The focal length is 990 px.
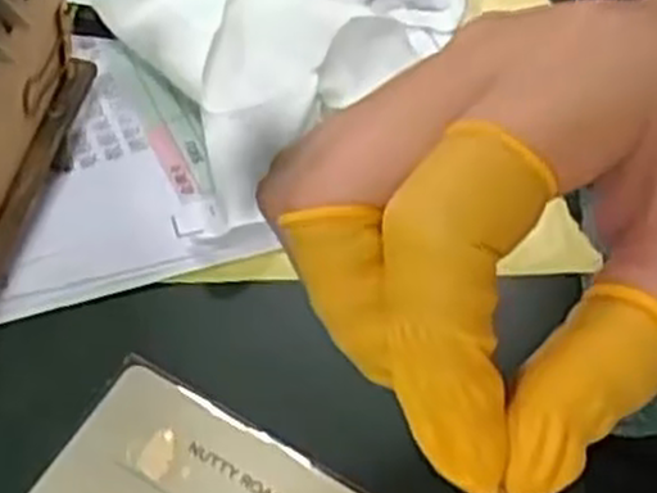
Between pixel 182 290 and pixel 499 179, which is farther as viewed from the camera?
pixel 182 290

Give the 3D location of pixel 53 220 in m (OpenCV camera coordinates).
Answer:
(-0.086, -0.008, 0.302)

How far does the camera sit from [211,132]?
32.2 cm

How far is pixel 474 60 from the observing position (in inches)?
7.37

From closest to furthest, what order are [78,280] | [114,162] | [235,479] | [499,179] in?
1. [499,179]
2. [235,479]
3. [78,280]
4. [114,162]

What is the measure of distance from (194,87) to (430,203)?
166 millimetres

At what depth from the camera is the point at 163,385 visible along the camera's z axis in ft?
0.901

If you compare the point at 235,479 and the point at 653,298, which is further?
the point at 235,479

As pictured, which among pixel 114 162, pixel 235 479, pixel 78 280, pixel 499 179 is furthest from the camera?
pixel 114 162

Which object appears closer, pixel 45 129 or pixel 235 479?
pixel 235 479

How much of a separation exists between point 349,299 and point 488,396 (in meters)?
0.029

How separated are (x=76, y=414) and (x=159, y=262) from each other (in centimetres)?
5.4

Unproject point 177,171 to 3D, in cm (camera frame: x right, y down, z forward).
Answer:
(-4.9, -2.5, 32.0)

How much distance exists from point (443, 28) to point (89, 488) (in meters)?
0.208

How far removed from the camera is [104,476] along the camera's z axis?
0.258 metres

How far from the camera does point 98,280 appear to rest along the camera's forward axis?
11.44 inches

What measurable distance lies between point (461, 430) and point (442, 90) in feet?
0.202

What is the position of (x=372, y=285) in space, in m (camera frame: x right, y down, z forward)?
(0.008, 0.007, 0.180)

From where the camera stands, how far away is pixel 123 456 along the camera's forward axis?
26.2cm

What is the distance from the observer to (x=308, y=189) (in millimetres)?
183

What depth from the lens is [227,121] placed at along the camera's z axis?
32.4 cm

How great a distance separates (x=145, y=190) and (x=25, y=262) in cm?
4.6

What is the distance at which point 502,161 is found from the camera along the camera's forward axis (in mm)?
166
